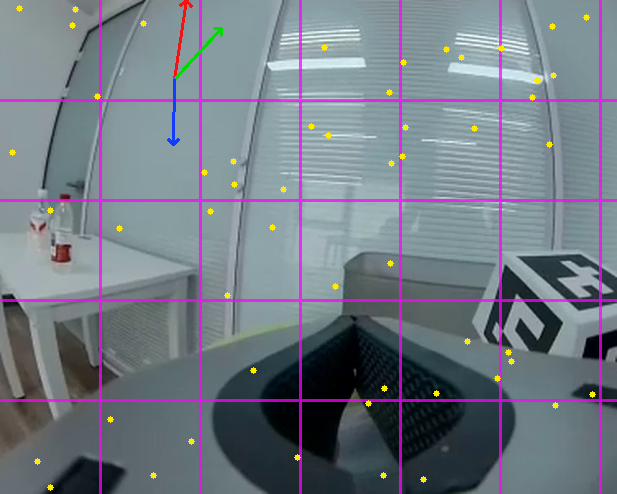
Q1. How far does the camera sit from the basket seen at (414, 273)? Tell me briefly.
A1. I'd say 507mm.

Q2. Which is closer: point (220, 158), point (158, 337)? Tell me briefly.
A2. Point (220, 158), it seems.

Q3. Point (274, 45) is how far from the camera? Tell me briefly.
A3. 817mm from the camera.

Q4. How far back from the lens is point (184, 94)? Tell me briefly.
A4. 963mm from the camera.

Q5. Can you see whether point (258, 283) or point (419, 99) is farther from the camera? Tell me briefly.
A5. Point (258, 283) is further.

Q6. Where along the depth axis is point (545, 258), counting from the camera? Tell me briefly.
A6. About 105mm.

